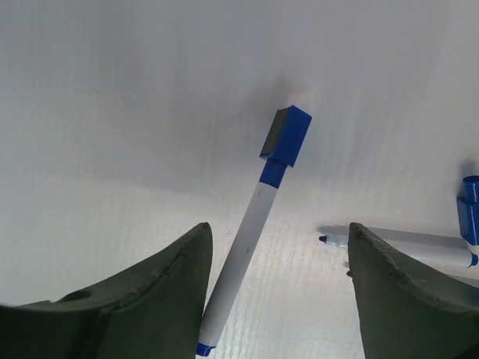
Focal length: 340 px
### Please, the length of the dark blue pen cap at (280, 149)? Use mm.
23 mm

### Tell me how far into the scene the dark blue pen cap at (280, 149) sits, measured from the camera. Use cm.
13.0 cm

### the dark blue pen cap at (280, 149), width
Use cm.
1.4 cm

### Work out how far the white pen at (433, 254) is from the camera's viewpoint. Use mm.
179 mm

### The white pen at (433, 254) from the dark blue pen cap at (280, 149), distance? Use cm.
10.7 cm

